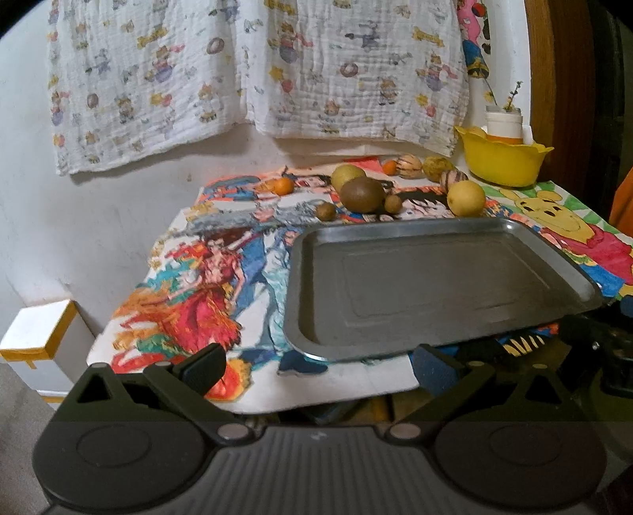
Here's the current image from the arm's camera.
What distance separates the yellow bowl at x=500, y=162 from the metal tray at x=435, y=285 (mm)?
380 mm
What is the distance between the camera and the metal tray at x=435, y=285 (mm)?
261 mm
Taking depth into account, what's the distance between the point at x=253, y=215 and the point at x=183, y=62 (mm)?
376 mm
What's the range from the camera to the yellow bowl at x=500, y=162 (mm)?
454 mm
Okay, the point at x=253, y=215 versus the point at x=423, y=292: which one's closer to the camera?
The point at x=423, y=292
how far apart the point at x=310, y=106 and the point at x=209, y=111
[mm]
197 mm
